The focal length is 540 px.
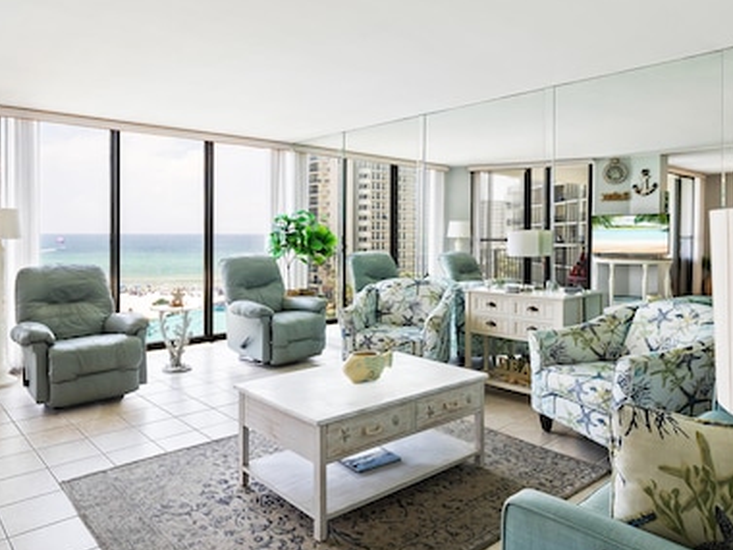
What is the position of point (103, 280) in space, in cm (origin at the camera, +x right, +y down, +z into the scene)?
(-223, 5, 434)

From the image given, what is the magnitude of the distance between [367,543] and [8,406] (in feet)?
9.68

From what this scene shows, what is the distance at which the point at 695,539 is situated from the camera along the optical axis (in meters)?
1.32

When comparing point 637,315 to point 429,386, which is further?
point 637,315

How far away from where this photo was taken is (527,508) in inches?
56.5

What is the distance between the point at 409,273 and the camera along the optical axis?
6.30m

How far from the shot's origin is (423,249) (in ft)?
20.0

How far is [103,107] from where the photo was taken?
4439mm

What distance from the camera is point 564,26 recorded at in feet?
9.99

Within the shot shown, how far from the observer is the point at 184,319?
16.1 ft

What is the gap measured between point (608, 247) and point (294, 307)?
3009mm

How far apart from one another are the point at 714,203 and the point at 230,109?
385cm

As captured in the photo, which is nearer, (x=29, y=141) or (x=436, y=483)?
(x=436, y=483)

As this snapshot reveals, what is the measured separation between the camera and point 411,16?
2.81 meters

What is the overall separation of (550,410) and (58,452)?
114 inches

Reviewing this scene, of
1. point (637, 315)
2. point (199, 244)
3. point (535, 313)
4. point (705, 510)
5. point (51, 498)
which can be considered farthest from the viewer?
point (199, 244)

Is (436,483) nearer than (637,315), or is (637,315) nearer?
(436,483)

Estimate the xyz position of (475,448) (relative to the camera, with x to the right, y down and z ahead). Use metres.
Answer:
(0.56, 0.92, 3.10)

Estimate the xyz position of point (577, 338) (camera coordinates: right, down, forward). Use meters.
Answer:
(1.26, 0.38, 3.57)

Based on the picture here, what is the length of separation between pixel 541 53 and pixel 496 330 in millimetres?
2089

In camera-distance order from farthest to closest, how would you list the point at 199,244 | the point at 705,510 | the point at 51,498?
the point at 199,244 → the point at 51,498 → the point at 705,510

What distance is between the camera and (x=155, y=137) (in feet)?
18.1

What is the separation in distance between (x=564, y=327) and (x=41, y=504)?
11.0 ft
